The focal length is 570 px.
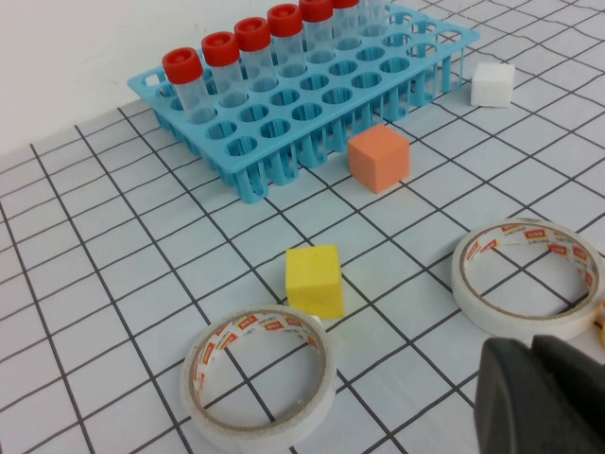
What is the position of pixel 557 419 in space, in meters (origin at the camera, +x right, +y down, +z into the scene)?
(0.036, 0.026, 0.081)

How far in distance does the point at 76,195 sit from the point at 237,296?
0.211m

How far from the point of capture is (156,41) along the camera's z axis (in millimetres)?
619

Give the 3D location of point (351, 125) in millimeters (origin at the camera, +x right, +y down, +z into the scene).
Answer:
(42, -95, 510)

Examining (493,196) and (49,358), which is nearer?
(49,358)

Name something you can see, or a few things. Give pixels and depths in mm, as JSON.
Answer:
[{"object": "tabletop", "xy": [114, 274], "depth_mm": 437}, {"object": "orange cube", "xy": [378, 157], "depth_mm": 442}, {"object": "yellow cube", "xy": [314, 278], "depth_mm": 358}, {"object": "white cube", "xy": [492, 84], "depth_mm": 517}, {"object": "blue plastic rack", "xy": [190, 135], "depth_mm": 475}]

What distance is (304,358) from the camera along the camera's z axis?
35.8 centimetres

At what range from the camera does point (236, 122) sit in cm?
47.9

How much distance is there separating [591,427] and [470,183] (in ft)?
1.284

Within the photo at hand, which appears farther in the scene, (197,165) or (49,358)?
(197,165)

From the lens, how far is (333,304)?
0.367 m

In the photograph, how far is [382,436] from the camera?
31.5cm

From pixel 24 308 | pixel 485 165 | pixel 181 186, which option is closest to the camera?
pixel 24 308

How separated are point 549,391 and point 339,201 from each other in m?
0.378

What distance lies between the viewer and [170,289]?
0.417m

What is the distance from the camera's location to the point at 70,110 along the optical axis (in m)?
0.602

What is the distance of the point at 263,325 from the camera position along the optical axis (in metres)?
0.375

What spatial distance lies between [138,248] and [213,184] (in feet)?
0.290
